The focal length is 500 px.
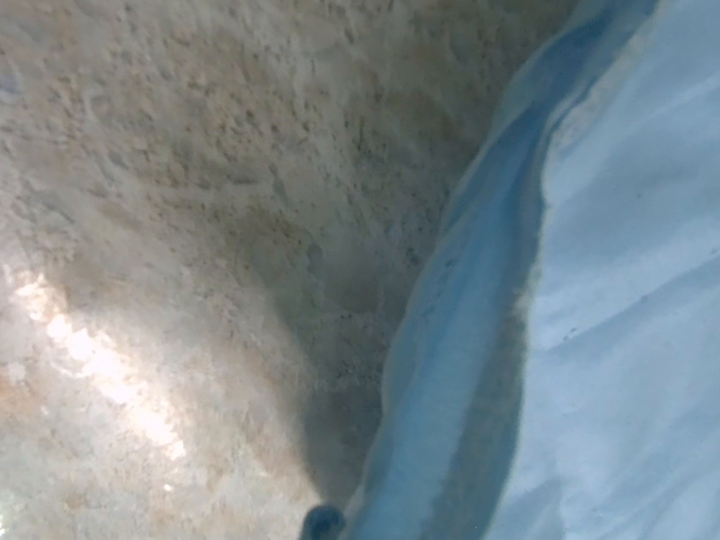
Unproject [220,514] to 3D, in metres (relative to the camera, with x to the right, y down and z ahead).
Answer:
(-0.039, 0.063, 0.133)

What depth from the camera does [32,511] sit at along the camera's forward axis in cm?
11.1

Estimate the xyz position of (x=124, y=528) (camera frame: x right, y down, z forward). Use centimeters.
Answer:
(-6.2, 6.3, 12.3)

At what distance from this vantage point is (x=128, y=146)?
3.33 inches

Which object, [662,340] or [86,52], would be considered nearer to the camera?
[86,52]

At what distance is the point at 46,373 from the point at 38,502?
0.036m

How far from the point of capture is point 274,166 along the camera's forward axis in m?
0.096

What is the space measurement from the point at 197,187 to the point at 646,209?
10.6 cm

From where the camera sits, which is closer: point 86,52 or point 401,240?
point 86,52

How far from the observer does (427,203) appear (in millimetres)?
113

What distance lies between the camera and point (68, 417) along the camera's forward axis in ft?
0.338

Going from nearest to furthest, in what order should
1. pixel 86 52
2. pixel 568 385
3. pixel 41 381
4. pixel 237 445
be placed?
pixel 86 52
pixel 41 381
pixel 237 445
pixel 568 385

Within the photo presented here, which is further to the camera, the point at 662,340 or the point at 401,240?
the point at 662,340

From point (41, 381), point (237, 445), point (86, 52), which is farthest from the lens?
point (237, 445)

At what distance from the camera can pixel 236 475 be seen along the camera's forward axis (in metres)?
0.129

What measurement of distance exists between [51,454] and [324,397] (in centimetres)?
6.4

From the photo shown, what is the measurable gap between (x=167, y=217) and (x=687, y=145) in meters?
0.116

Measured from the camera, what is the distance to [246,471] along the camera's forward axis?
129 millimetres

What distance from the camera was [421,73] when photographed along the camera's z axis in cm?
9.9

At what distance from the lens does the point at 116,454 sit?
11.2 centimetres

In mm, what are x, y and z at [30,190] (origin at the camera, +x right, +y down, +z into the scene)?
(-58, -13, 82)

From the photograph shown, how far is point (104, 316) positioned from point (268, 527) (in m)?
0.081

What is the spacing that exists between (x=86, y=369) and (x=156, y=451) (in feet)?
0.092
